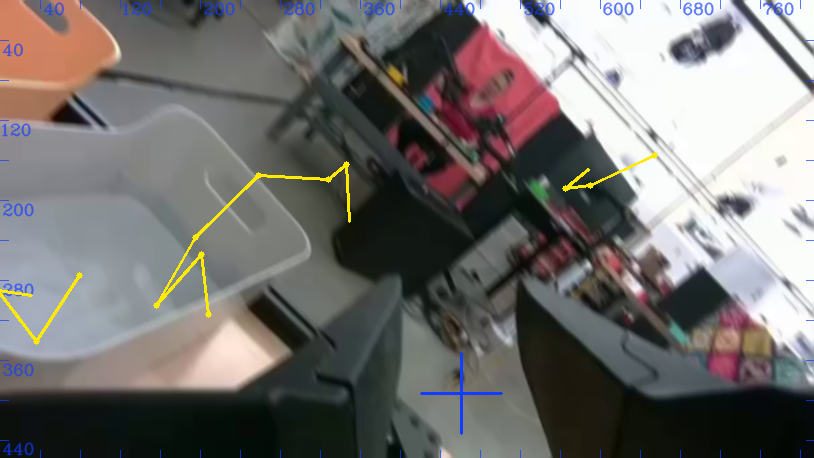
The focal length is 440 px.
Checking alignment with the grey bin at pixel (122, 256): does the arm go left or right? left
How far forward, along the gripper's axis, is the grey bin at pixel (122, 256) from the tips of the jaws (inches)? roughly 5.7 in
